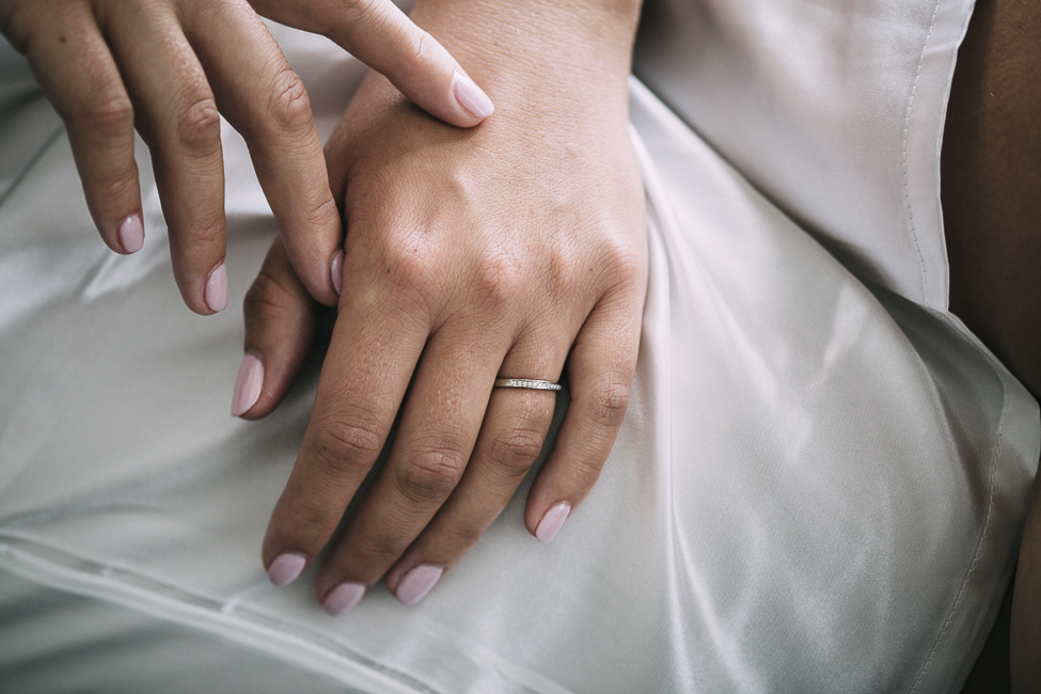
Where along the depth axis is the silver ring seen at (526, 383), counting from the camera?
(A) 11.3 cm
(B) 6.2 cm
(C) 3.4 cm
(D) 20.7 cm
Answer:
(D) 20.7 cm
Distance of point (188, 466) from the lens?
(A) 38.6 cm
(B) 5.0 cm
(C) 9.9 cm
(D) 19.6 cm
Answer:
(D) 19.6 cm
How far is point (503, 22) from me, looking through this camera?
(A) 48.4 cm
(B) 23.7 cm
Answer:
(B) 23.7 cm
